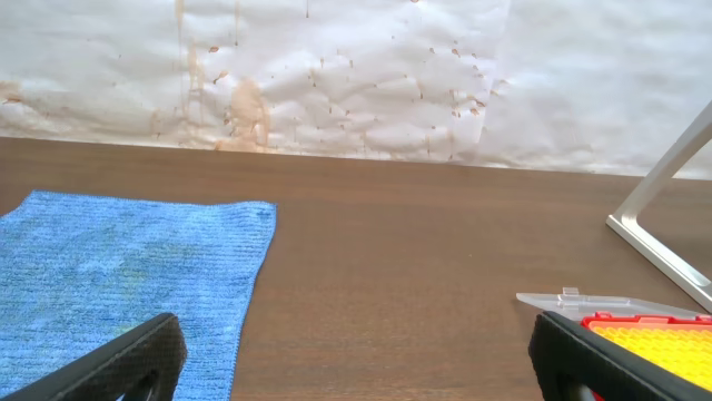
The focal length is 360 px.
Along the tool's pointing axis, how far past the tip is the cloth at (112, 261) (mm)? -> 200
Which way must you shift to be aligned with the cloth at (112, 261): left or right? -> left
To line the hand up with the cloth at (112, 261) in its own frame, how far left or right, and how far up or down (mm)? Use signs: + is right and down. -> -242, 133
